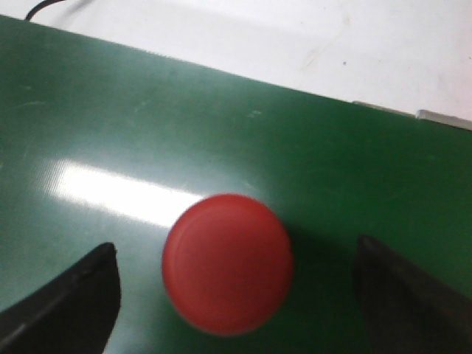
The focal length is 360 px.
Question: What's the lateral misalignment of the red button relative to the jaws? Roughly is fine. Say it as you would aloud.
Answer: four millimetres left

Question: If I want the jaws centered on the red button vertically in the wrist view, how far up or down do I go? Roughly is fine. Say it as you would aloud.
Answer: eleven millimetres up

